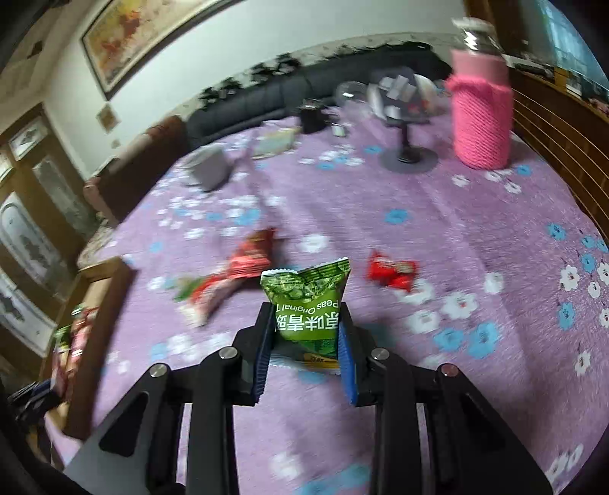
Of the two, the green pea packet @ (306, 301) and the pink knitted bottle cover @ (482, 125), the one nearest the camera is the green pea packet.
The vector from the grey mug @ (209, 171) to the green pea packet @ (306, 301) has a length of 13 inches.
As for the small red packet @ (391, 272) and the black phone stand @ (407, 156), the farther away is the black phone stand.
